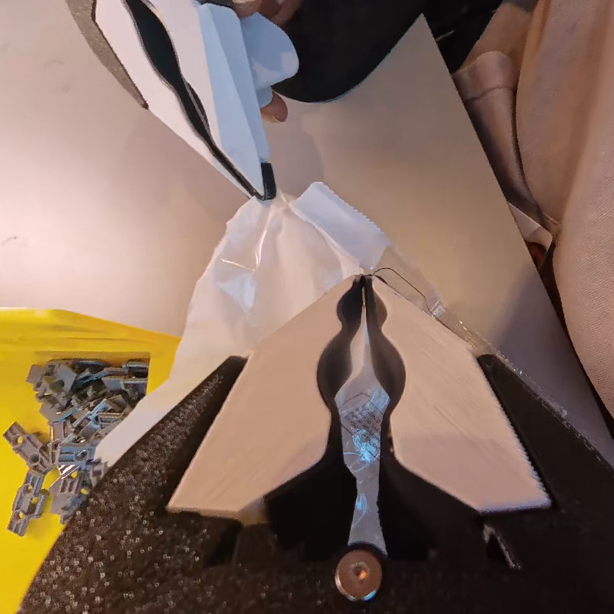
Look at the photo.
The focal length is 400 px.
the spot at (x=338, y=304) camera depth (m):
0.118
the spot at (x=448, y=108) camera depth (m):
0.240
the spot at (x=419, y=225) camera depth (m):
0.232
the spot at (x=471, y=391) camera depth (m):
0.081
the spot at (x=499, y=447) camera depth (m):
0.068
